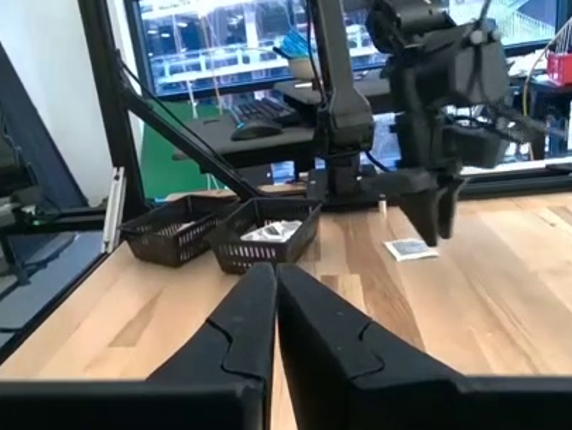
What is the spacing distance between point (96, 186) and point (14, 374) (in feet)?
10.237

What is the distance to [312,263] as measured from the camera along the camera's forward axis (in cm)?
58.2

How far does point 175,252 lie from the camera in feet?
1.947

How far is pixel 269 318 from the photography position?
0.076 metres

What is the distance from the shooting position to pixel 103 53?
0.693 m

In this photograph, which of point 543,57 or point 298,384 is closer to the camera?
point 298,384

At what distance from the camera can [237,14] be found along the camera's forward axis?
323.7 centimetres

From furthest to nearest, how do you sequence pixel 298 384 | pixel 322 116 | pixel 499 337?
pixel 322 116 → pixel 499 337 → pixel 298 384

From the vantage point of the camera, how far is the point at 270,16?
10.614ft

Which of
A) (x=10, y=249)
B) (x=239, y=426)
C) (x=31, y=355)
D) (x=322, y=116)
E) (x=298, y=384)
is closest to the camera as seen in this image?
(x=239, y=426)

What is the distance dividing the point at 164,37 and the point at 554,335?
3.418m

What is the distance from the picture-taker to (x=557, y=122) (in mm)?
2781

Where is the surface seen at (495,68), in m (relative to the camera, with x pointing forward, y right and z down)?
(0.444, 0.194, -0.137)

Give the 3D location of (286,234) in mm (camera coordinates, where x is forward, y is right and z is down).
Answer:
(610, -2, 25)

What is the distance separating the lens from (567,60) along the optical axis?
2.149 m

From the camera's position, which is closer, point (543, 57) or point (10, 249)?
point (543, 57)

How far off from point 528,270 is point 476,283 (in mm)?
63

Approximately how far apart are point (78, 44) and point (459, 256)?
325.8 cm

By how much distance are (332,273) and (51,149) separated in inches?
117.03

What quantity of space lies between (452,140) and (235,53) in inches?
120.45

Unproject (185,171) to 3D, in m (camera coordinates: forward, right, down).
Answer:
(1.083, -0.243, -0.104)

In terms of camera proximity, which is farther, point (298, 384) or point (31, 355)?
point (31, 355)

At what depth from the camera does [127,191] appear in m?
0.767
